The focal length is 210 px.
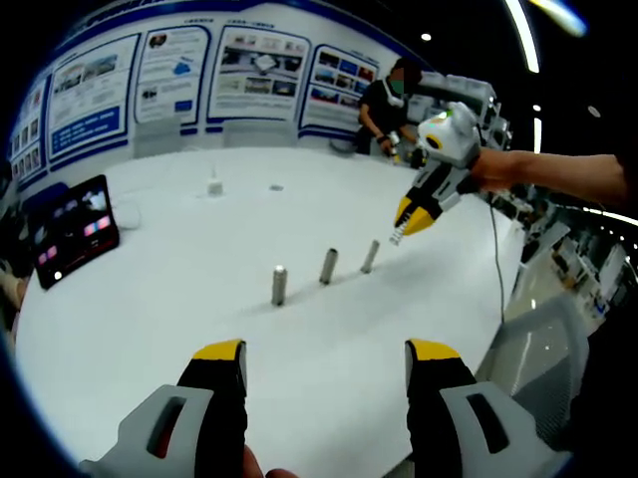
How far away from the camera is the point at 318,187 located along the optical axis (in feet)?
2.04

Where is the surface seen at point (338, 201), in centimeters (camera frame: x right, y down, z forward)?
(4.3, -11.4, 55.9)

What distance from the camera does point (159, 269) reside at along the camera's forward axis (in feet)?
0.81

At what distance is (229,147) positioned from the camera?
0.92 metres

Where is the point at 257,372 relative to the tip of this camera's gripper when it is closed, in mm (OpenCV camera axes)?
(-69, 71, 62)

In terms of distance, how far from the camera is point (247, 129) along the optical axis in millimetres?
927

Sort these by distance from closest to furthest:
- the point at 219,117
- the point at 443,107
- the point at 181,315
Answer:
the point at 181,315 < the point at 219,117 < the point at 443,107

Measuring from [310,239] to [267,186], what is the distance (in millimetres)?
257

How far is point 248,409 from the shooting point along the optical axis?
0.467ft

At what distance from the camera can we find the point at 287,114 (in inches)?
76.42

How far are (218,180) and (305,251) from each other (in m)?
0.28

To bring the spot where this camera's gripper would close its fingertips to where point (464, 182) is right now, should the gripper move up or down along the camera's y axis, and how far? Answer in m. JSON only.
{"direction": "up", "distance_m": 0.139}

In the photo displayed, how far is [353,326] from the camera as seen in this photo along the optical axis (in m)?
0.25

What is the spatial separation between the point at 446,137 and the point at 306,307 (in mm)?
280

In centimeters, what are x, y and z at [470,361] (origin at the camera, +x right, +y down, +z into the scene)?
(21.3, 17.1, 21.4)

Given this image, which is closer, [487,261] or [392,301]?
[392,301]

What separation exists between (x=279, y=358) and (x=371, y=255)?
0.20 m

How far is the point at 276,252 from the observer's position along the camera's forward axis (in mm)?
339

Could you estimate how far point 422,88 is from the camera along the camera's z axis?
196.5cm

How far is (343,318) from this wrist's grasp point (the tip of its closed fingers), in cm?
14.9

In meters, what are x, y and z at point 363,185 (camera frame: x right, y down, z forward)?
(0.148, -0.211, 0.734)

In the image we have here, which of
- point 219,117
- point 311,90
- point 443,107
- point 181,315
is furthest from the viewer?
point 443,107

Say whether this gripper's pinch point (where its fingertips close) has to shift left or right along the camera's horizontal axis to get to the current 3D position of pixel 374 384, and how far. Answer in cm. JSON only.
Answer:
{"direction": "right", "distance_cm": 5.2}

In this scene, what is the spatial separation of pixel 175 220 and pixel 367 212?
0.45m

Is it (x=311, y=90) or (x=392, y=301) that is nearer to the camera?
(x=392, y=301)

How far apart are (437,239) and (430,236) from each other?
21 mm

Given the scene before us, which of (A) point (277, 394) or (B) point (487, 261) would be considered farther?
(B) point (487, 261)
